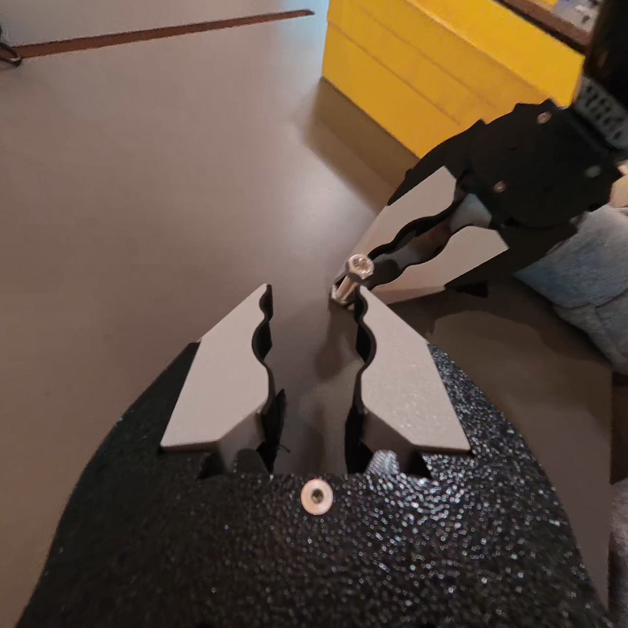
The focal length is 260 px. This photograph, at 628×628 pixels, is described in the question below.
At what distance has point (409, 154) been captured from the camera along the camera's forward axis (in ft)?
1.05

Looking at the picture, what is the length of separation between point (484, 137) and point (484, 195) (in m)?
0.03

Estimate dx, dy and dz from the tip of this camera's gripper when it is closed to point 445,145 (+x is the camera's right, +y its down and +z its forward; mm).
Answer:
(84, -92, 16)

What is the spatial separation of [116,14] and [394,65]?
0.33m

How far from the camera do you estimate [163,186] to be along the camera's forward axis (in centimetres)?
20.8

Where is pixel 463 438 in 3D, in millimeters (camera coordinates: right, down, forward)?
(36, 30, 64)

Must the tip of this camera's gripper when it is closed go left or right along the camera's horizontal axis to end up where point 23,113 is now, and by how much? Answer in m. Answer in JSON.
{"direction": "left", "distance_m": 0.229}

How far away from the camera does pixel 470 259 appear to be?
16.1cm

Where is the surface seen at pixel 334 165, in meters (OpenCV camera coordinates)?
(0.021, -0.155, 0.275)

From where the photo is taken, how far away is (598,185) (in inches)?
5.54

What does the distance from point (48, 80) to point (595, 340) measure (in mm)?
531

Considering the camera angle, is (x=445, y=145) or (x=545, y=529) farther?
(x=445, y=145)

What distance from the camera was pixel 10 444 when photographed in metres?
0.12

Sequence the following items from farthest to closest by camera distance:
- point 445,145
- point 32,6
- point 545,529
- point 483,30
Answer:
point 483,30, point 32,6, point 445,145, point 545,529

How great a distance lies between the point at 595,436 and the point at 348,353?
0.20 meters

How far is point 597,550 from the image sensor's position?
158 mm

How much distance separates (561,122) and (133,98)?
0.34 metres

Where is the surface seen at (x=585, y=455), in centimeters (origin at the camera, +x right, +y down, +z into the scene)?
(19.3, 10.0, 18.7)

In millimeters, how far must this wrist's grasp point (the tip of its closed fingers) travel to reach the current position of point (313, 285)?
48

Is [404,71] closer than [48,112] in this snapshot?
No

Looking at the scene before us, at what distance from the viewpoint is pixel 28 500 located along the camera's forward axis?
11.3cm

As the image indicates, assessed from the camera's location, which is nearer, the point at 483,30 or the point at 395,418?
the point at 395,418

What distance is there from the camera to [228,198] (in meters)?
0.22

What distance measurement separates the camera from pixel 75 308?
0.499ft

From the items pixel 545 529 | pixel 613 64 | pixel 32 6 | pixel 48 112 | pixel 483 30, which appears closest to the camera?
pixel 545 529

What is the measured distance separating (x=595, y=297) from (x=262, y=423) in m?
0.29

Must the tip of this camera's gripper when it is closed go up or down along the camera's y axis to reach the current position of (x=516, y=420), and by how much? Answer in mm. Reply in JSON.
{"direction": "down", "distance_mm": 91}
